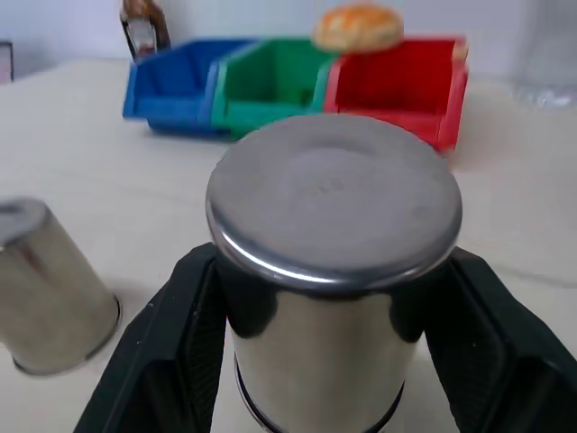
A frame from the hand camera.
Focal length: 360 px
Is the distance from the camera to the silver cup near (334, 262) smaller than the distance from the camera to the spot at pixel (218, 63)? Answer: Yes
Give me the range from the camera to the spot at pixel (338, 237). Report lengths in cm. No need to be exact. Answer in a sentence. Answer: The camera is separated from the spot at pixel (338, 237) by 6cm.
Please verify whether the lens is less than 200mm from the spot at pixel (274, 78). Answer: No
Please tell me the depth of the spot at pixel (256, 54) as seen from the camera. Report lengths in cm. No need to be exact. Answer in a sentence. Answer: Relative to the camera, the spot at pixel (256, 54) sits at a depth of 41cm.
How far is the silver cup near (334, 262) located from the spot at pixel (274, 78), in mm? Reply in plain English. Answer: Straight-line distance, the silver cup near (334, 262) to the spot at pixel (274, 78): 441mm.
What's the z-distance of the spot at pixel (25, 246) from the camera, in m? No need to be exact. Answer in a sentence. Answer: Seen from the camera, the spot at pixel (25, 246) lies at a depth of 0.15m.
